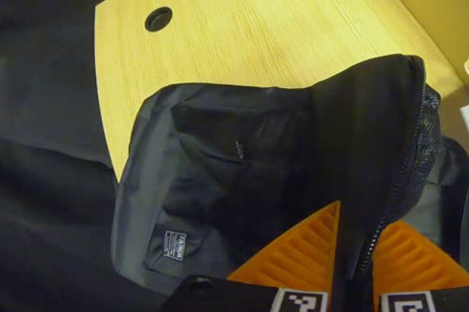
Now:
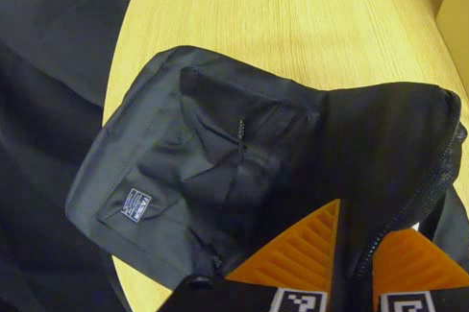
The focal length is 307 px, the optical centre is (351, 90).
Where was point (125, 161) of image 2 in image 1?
[151, 209]
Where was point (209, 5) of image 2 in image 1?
[177, 37]
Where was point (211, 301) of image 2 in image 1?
on the gripper
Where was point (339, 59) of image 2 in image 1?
[321, 58]
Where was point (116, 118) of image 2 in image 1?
[128, 171]
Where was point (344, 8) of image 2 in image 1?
[309, 7]
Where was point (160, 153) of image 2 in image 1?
[178, 192]
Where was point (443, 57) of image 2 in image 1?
[418, 33]
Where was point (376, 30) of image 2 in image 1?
[346, 22]
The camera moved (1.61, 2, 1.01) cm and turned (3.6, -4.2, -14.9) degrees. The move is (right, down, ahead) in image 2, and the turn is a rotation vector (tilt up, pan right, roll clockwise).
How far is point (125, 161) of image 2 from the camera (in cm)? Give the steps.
Same point in image 1: (151, 209)
Lens distortion: too large to triangulate
Depth ≈ 24.8 cm
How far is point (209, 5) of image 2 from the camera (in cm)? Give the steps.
Same point in image 1: (177, 37)
Lens distortion: too large to triangulate
Depth ≈ 47.1 cm
